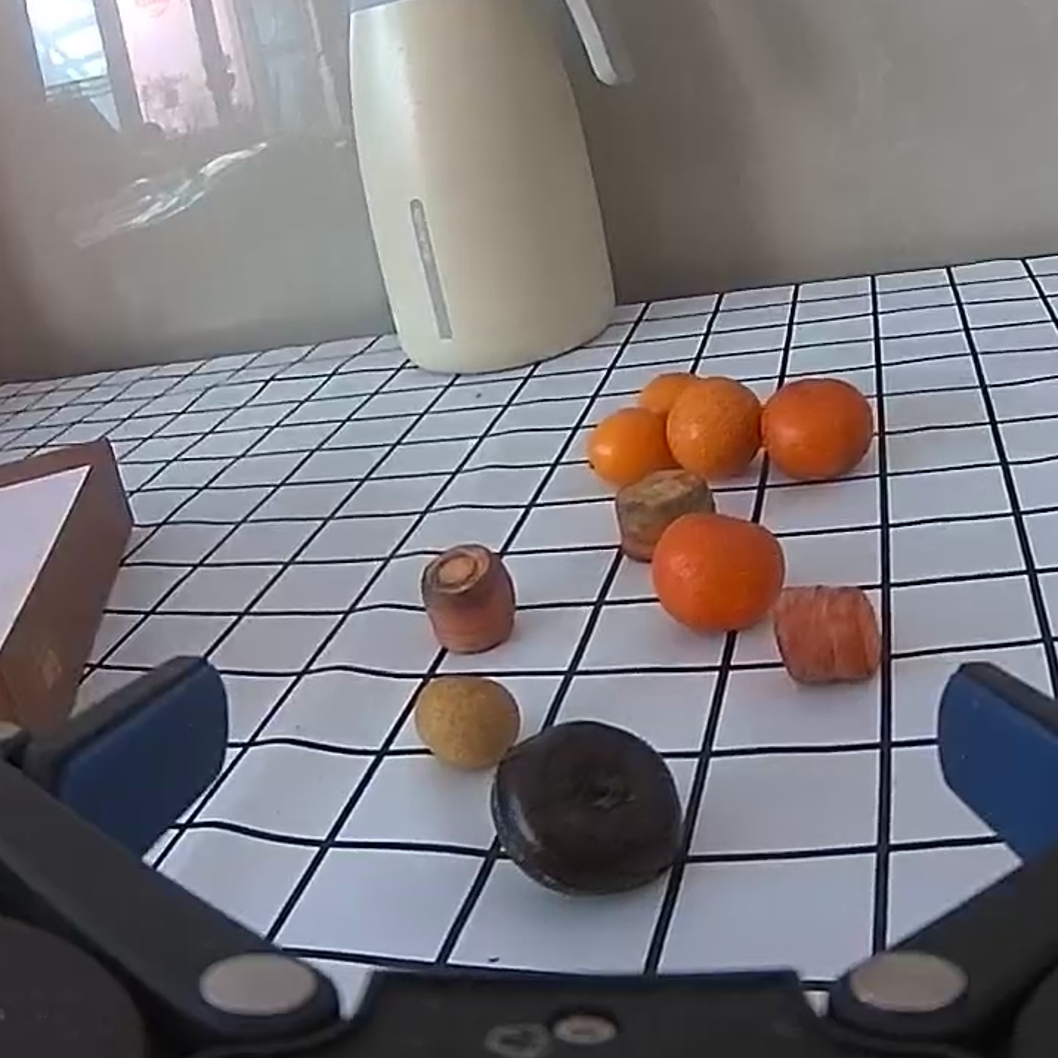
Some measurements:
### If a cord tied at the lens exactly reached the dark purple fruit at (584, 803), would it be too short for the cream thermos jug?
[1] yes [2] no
1

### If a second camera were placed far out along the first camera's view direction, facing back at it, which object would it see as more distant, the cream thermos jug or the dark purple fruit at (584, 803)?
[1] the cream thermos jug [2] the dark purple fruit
2

